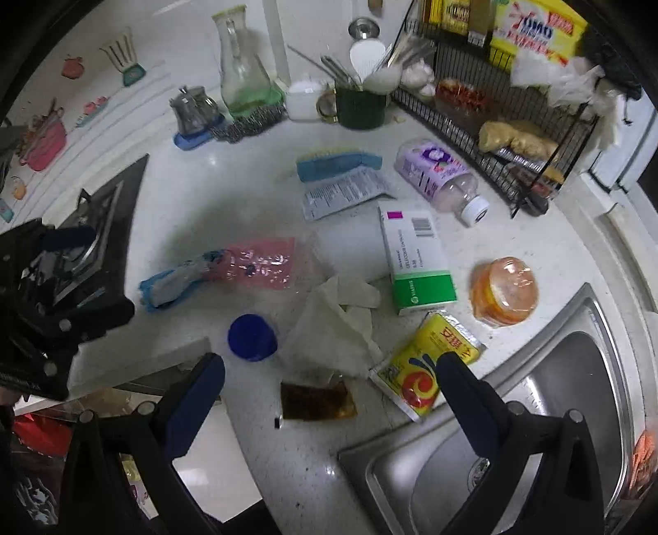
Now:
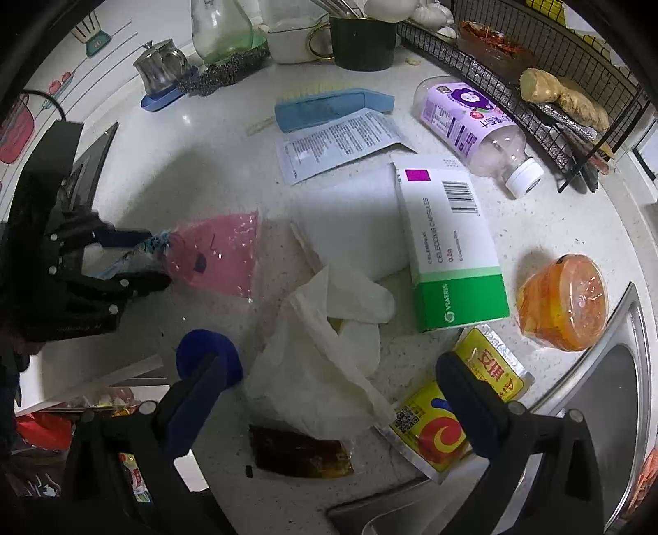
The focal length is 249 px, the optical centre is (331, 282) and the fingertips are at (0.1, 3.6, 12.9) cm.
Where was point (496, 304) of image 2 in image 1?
[446, 292]
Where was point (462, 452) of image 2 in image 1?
[436, 401]
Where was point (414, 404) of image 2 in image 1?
[397, 362]
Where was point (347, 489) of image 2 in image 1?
[353, 433]
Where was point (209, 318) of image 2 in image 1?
[254, 307]
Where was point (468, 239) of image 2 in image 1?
[426, 253]
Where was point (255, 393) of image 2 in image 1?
[289, 354]
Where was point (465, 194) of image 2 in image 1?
[426, 226]
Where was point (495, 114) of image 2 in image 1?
[453, 166]
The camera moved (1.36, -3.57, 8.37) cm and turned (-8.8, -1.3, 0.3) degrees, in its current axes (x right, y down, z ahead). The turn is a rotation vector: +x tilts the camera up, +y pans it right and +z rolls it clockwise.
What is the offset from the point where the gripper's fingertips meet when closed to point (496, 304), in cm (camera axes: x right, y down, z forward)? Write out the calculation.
In image 1: (446, 292)
Lens distortion: noticeable, but triangulation still works here
Without the rotation = (446, 292) rotated by (8.8, 1.3, -0.3) degrees = (454, 253)
Shift in y = 253 - 304 = -51 px
Pixels from centre = 253 - 282 = -29 px
Depth = (focal length * move down - pixels from centre * move ahead) / shift = (249 * (-3.57) - (-29) * 8.37) / (-51) = (-888.93 - (-242.73)) / (-51) = -646.2 / (-51) = 12.7 cm
Right of the camera: about 10.0 cm
Down from the camera: about 1.4 cm
From the fingertips = (right, down, depth) - fingertips = (10.0, 1.4, 12.7) - (0.1, 3.6, 12.9) = (9.9, -2.2, -0.2) cm
Between the fingers? no
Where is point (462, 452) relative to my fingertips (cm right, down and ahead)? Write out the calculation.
In image 1: (436, 401)
Lens distortion: too large to triangulate
Depth by eye: about 11.5 cm
Right of the camera: about 8.4 cm
Down from the camera: about 10.9 cm
From the fingertips = (right, down, depth) - fingertips = (8.4, 10.9, 11.5) - (0.1, 3.6, 12.9) = (8.3, 7.3, -1.4) cm
Between the fingers? no
